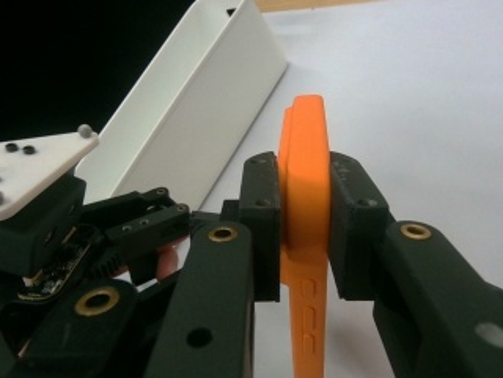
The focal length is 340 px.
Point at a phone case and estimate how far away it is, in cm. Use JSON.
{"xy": [304, 158], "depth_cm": 9.1}
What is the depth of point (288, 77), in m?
0.392
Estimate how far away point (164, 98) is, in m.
0.389
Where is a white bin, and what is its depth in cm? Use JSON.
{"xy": [195, 103], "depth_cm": 32.0}
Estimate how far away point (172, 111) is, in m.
0.305
